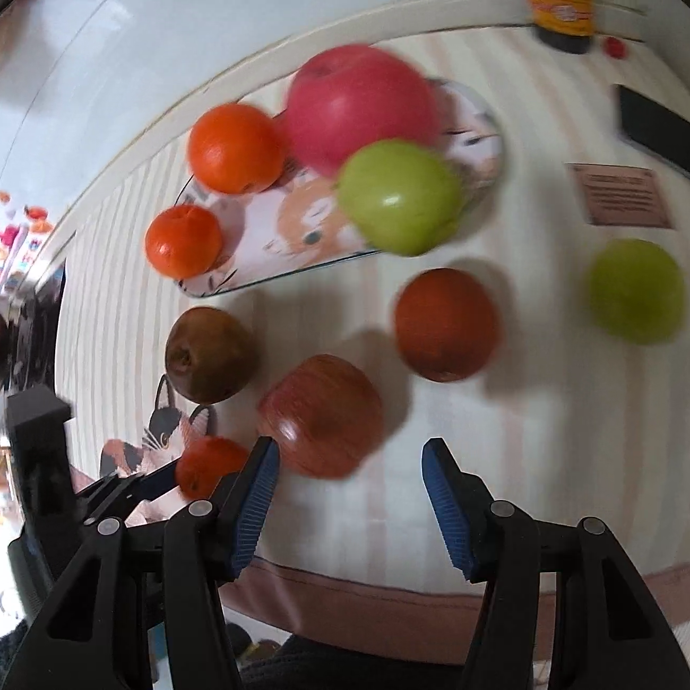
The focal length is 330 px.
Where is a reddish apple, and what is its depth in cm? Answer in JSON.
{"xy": [321, 414], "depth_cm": 15.3}
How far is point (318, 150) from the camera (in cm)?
15.3
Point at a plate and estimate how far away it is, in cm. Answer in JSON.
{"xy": [484, 143], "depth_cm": 15.5}
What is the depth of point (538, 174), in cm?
16.2
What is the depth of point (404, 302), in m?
0.146
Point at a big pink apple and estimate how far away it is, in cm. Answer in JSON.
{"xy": [359, 101], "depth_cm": 12.6}
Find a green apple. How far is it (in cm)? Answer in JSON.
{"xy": [398, 196], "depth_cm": 12.0}
